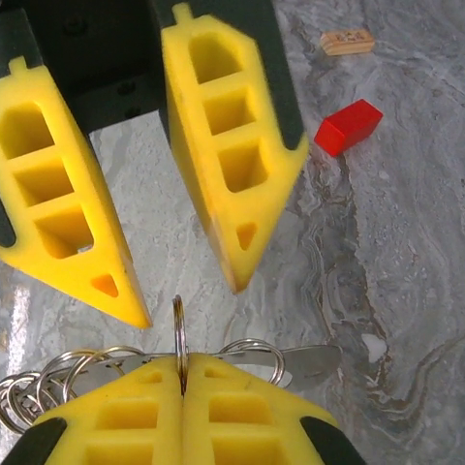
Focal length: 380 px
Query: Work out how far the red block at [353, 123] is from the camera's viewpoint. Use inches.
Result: 14.6 inches
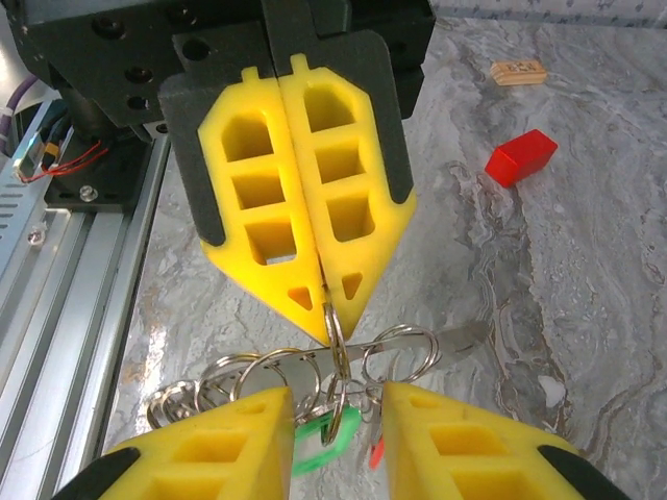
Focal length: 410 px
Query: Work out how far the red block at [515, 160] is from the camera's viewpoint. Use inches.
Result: 14.5 inches
